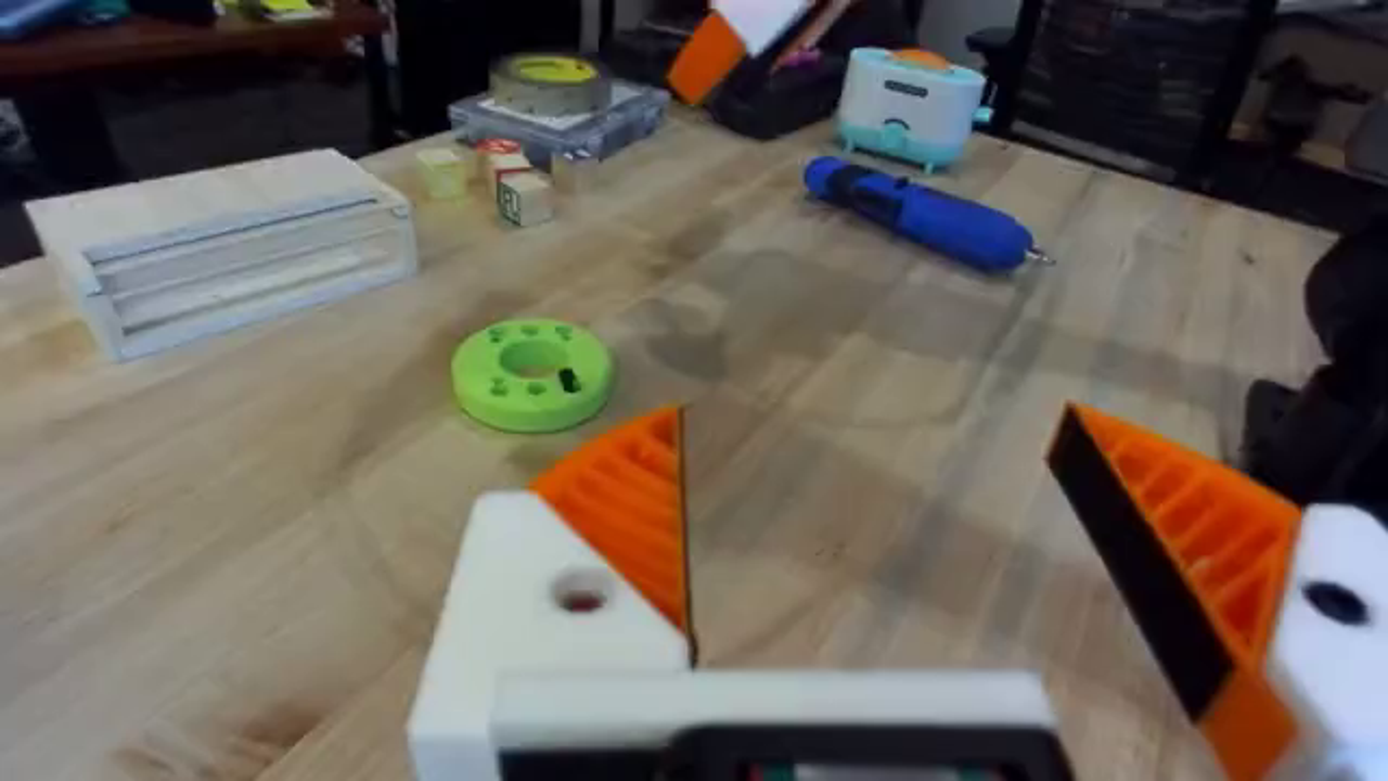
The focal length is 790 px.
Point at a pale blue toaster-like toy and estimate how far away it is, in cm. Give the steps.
Location: (911, 100)
Opposite edges: (842, 91), (973, 124)
Apparent span = √((973 - 842)² + (124 - 91)²) = 135 px
Actual span ≈ 13.1 cm
Distance from the camera = focal length · actual span / apparent span = 790 · 13.1 / 135 = 76.7 cm
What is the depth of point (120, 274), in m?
0.431
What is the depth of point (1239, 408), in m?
0.514
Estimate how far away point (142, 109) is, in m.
2.926
